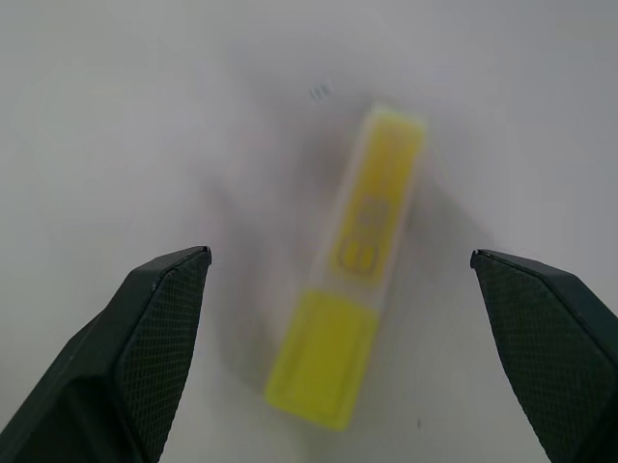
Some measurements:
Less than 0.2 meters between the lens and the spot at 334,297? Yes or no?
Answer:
yes
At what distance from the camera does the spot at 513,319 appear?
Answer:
It's 0.081 meters away.
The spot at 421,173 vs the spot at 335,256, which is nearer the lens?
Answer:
That's the spot at 335,256.
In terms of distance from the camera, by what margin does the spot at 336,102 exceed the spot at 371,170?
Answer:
Around 0.020 meters, I think.
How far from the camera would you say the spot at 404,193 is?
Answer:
Maybe 0.126 meters.
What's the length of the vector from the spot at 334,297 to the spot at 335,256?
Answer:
Around 0.013 meters.
